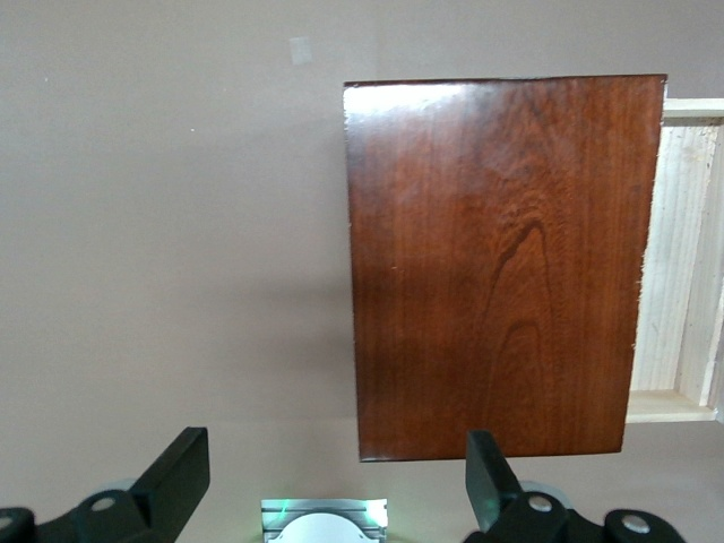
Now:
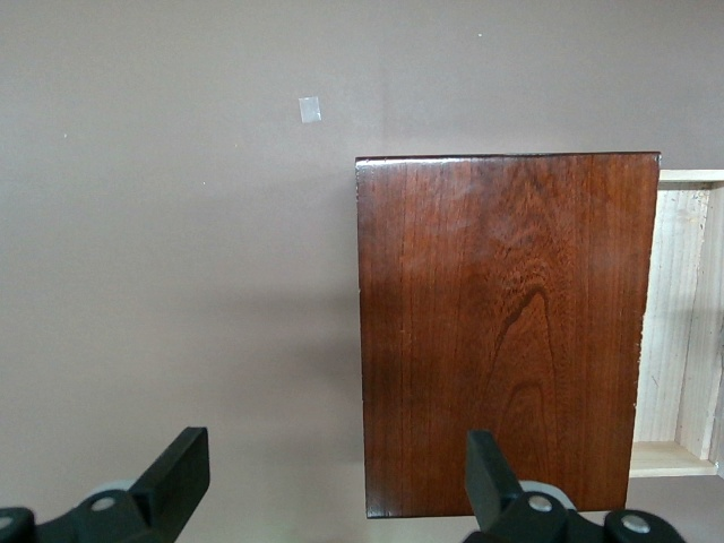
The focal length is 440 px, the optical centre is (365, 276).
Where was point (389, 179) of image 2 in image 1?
[379, 105]
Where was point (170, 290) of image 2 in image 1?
[160, 242]
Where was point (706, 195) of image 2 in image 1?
[714, 131]
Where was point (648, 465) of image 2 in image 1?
[646, 411]
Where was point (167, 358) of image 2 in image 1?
[160, 311]
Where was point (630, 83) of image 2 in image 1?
[638, 18]
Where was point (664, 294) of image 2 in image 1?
[667, 238]
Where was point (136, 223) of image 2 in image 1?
[123, 172]
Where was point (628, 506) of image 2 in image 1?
[625, 460]
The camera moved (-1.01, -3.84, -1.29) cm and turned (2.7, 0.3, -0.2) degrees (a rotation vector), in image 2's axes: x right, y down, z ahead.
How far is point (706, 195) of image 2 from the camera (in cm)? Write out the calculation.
Same point in image 1: (714, 131)
Lens distortion: small
Without the rotation = (714, 131) rotated by (-2.7, -0.3, 0.2) degrees = (706, 155)
Parallax in y = 155 − 195 = -40 px
Pixels from centre = 155 − 276 = -121 px
Depth = (focal length × move down − pixels from centre × move ahead) ÷ parallax = (440 × (-3.84) − (-121) × (-1.29)) ÷ (-40) = (-1689.6 − 156.09) ÷ (-40) = -1845.69 ÷ (-40) = 46.1 cm
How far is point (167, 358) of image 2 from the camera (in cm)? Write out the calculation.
Same point in image 1: (160, 311)
Lens distortion: small
Without the rotation = (160, 311) rotated by (-2.7, -0.3, 0.2) degrees = (156, 331)
Parallax in y = 331 − 358 = -27 px
Pixels from centre = 331 − 276 = 55 px
Depth = (focal length × move down − pixels from centre × move ahead) ÷ parallax = (440 × (-3.84) − 55 × (-1.29)) ÷ (-27) = (-1689.6 − (-70.95)) ÷ (-27) = -1618.65 ÷ (-27) = 60.0 cm
